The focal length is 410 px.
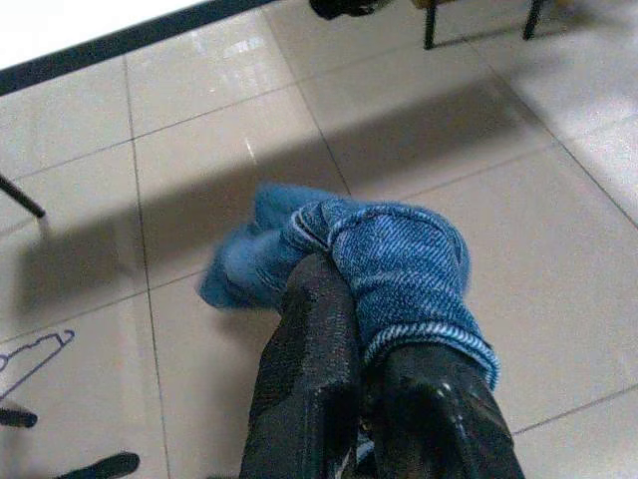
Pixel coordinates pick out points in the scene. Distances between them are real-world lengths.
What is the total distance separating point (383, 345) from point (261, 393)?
20 millimetres

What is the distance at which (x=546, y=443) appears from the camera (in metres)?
0.707

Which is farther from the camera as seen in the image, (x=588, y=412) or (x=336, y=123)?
(x=336, y=123)

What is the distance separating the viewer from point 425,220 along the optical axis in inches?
3.21

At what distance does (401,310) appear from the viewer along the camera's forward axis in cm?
6.5

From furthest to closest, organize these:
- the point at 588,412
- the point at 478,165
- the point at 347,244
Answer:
1. the point at 478,165
2. the point at 588,412
3. the point at 347,244

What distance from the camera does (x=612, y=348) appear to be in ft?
2.493

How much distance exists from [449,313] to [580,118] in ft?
3.800

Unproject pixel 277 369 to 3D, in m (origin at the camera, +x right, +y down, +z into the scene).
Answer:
(-0.007, 0.019, 0.061)

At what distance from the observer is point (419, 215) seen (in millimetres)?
82

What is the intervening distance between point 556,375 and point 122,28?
0.849 metres

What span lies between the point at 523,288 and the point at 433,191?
293 mm

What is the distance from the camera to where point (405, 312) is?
0.213 ft

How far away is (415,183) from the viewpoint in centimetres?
96.9

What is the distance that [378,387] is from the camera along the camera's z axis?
64mm

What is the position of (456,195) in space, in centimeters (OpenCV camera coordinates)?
(30.7, -10.8, 94.2)

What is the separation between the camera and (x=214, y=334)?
2.865ft

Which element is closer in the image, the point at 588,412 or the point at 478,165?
the point at 588,412

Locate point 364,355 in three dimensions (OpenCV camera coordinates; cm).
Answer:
(0.6, 1.9, 6.5)

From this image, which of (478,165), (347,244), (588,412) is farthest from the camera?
(478,165)

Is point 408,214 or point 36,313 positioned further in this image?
point 36,313

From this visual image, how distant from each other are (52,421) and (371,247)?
1039mm

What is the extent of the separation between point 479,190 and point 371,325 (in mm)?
952
